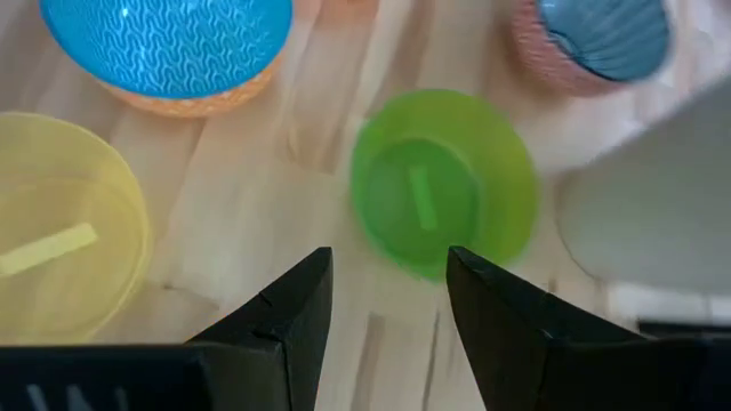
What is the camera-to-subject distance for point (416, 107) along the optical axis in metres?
0.251

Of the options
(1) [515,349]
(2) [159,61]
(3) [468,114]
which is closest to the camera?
(1) [515,349]

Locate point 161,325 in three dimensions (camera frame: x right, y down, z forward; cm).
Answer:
(-11.1, 6.5, 20.2)

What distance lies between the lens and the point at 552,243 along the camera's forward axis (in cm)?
27.6

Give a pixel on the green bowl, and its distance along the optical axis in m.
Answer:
[443,182], 0.264 m

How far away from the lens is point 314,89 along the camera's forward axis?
259 mm

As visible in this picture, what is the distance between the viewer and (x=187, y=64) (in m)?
0.218

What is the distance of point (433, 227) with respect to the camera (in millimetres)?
254

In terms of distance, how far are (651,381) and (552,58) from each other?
27.5 cm

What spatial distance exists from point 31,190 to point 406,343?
0.231 meters

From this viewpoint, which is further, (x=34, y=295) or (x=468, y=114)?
(x=468, y=114)

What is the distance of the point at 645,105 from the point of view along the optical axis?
1.097 feet

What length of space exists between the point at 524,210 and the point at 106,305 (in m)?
0.255

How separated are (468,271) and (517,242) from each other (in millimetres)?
170

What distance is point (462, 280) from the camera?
9.4 centimetres

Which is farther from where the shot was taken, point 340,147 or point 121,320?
point 340,147

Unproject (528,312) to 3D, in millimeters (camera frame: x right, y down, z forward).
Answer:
(31, 20, 69)

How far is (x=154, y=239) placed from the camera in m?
0.212
